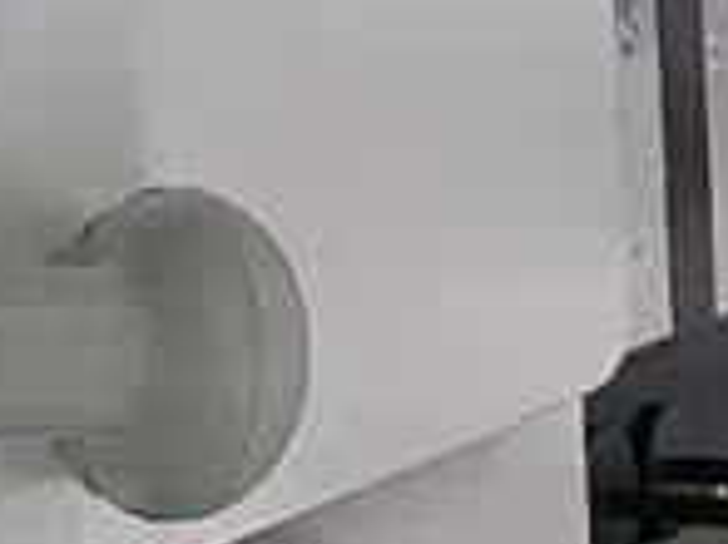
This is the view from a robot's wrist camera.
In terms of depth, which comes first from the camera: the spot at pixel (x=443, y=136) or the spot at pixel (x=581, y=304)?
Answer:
spot at pixel (x=443, y=136)
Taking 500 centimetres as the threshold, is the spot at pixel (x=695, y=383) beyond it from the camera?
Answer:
No.
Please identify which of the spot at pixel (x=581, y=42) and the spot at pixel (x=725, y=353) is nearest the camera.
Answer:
spot at pixel (x=581, y=42)
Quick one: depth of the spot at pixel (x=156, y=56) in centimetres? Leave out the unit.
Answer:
29
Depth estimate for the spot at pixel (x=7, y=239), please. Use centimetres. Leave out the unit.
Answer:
25
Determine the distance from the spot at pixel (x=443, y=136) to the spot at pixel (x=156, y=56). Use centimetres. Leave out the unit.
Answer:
14
